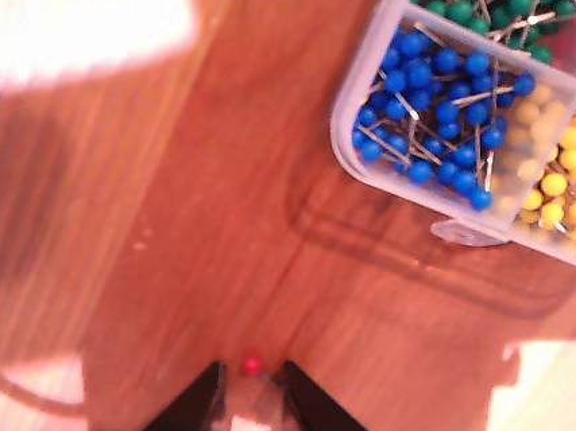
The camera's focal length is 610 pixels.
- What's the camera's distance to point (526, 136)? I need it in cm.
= 10.6
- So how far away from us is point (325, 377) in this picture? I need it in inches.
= 5.1
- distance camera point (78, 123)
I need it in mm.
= 112
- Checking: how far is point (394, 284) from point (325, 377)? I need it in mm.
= 25
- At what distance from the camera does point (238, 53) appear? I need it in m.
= 0.111
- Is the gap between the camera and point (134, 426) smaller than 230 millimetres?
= Yes
